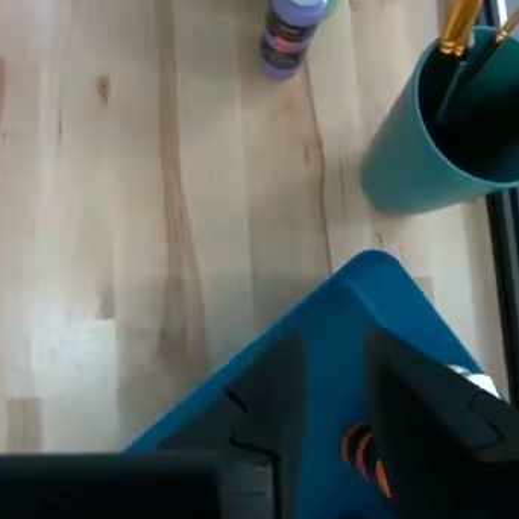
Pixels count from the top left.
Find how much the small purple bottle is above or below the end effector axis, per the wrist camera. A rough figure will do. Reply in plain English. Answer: Move 9 cm up.
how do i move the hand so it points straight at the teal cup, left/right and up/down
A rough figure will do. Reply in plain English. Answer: Roughly 5 cm to the right and 1 cm up.
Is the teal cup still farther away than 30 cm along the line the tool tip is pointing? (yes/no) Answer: no
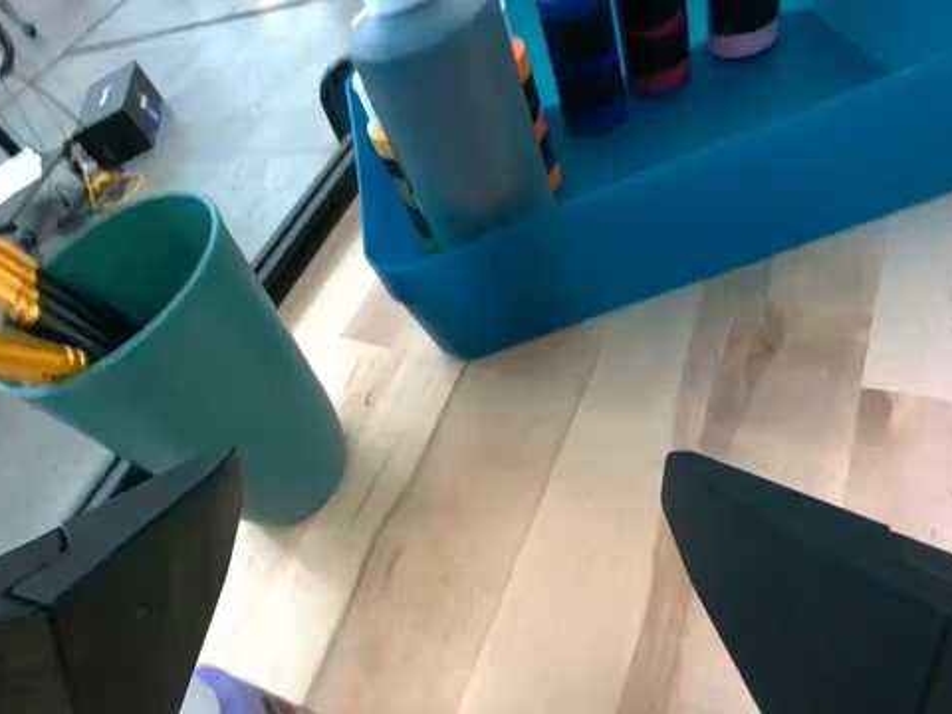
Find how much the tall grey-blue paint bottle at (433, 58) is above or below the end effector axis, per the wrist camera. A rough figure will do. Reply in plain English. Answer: Move 8 cm up.
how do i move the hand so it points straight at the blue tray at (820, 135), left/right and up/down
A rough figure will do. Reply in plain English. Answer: Roughly 13 cm to the right and 5 cm up.
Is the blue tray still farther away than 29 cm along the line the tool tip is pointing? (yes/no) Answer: no
